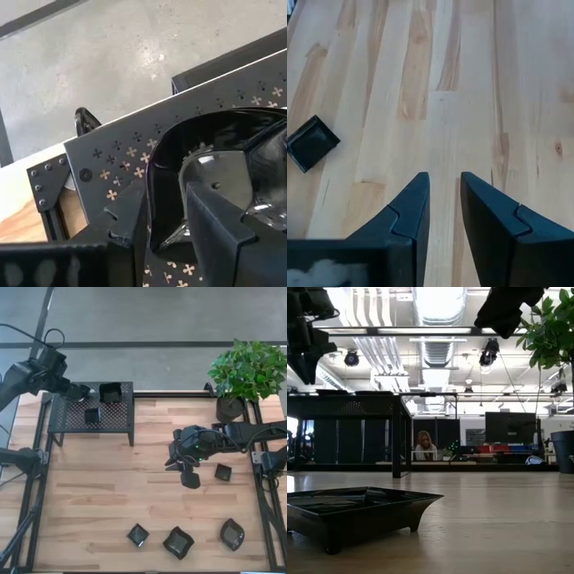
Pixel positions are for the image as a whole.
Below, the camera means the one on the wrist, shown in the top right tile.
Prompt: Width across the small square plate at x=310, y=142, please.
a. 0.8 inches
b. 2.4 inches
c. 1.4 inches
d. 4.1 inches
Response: b. 2.4 inches

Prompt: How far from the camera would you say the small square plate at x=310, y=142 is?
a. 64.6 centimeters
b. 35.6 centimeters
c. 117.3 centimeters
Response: b. 35.6 centimeters

